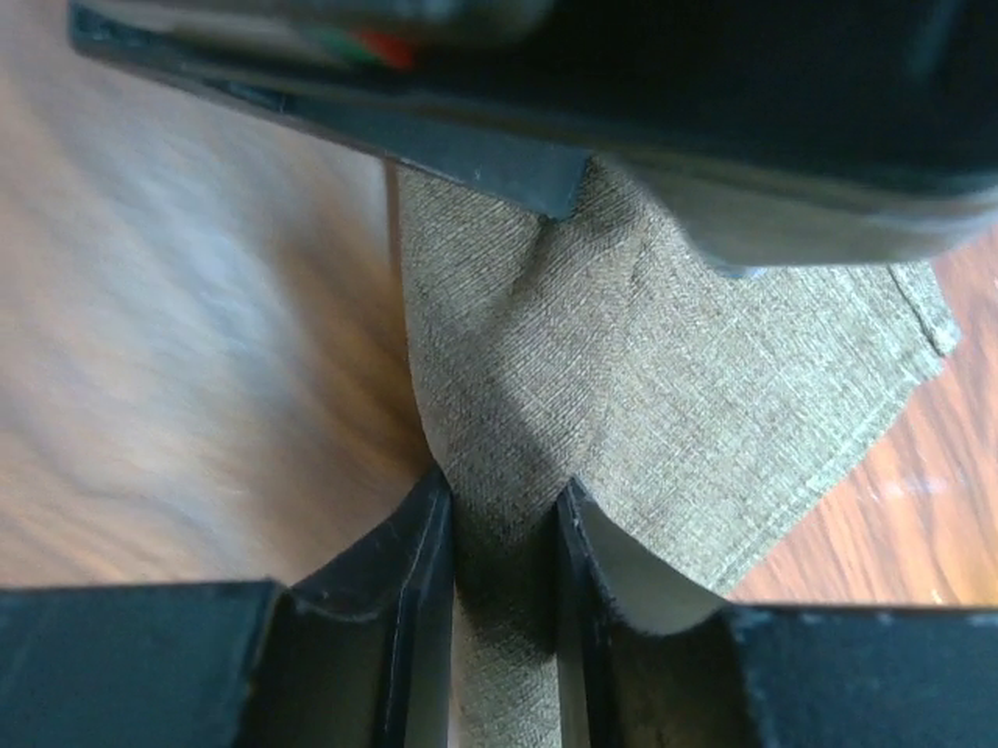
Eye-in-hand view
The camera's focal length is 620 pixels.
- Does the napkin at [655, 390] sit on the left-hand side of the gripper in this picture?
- no
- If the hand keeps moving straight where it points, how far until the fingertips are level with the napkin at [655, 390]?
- approximately 1.9 cm
